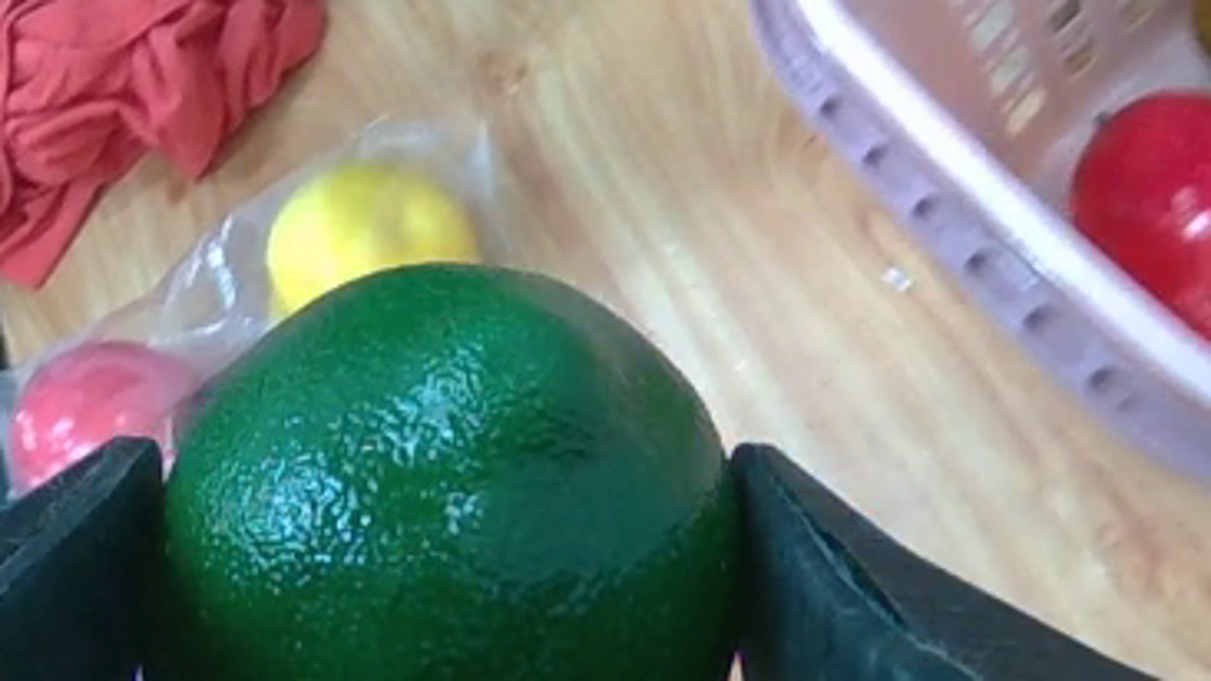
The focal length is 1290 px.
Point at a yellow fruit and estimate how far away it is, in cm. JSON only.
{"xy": [358, 219], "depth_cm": 44.9}
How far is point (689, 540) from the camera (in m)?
0.119
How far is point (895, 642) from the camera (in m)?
0.089
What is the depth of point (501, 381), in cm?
11.5
